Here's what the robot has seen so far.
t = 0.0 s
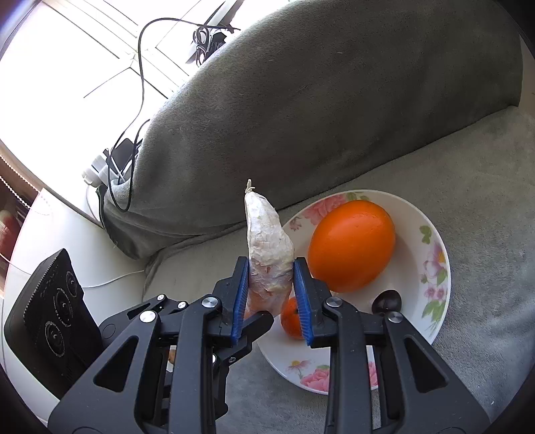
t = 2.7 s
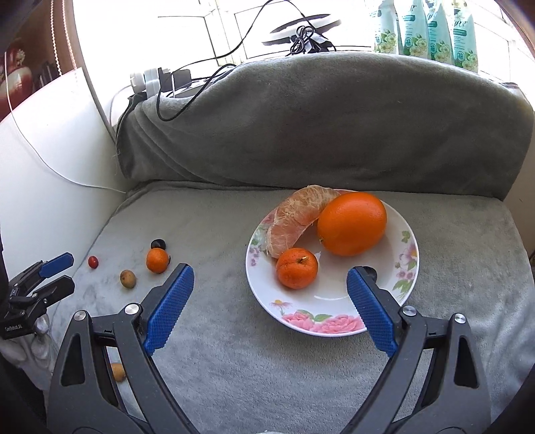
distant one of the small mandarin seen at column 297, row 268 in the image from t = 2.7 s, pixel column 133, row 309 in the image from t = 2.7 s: the small mandarin seen at column 297, row 268 in the image from t = 2.7 s
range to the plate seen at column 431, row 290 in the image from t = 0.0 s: 10 cm
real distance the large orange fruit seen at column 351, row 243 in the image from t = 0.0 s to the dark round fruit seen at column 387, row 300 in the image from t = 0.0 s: 6 cm
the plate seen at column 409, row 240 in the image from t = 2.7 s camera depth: 18 cm
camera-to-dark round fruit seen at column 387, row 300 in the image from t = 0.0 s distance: 12 cm
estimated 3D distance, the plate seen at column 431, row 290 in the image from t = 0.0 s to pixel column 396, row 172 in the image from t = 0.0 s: 13 cm
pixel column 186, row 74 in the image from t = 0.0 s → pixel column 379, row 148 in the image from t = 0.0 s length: 98 cm
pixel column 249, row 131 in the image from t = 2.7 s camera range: 26 cm
